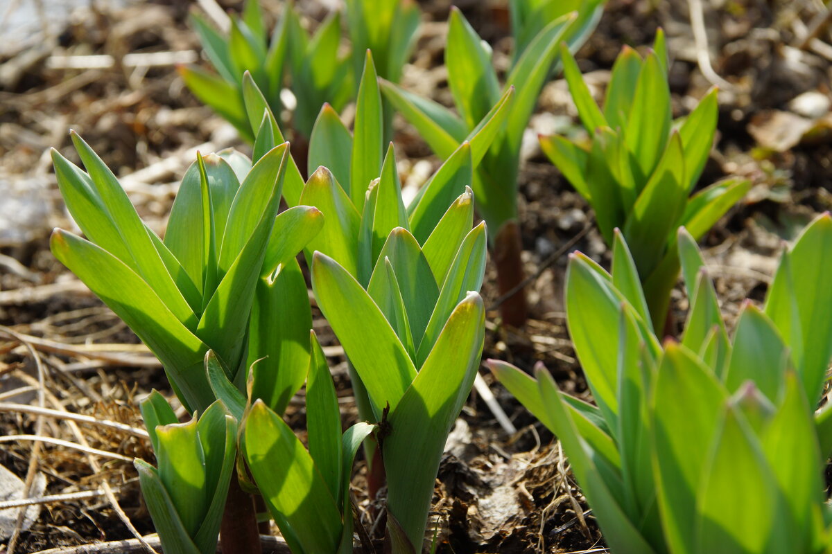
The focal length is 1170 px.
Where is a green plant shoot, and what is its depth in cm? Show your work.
Position in the image: (645, 167)
Edge pixels: (622, 50), (660, 332)
Size in pixels = √((660 − 622)² + (332 − 50)²) = 285 px
True size ≈ 15.0 cm
Depth = focal length × true size ÷ size in pixels = 1170 × 15.0 ÷ 285 = 61.6 cm
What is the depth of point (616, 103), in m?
0.651
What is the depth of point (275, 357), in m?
0.521
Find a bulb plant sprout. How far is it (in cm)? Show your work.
Position in the image: (377, 194)
Edge pixels: (367, 55), (374, 494)
Size in pixels = √((374 − 367)² + (494 − 55)²) = 439 px
True size ≈ 19.8 cm
Depth = focal length × true size ÷ size in pixels = 1170 × 19.8 ÷ 439 = 52.8 cm
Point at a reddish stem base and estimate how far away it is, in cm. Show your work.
Position in the image: (511, 274)
Edge pixels: (507, 221), (515, 326)
Size in pixels = √((515 − 507)² + (326 − 221)²) = 105 px
True size ≈ 6.5 cm
Depth = focal length × true size ÷ size in pixels = 1170 × 6.5 ÷ 105 = 72.4 cm
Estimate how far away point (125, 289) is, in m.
0.467
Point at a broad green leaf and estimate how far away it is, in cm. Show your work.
Position in the image: (432, 415)
Edge pixels: (396, 519), (474, 292)
Size in pixels = √((474 − 396)² + (519 − 292)²) = 240 px
True size ≈ 9.7 cm
Depth = focal length × true size ÷ size in pixels = 1170 × 9.7 ÷ 240 = 47.3 cm
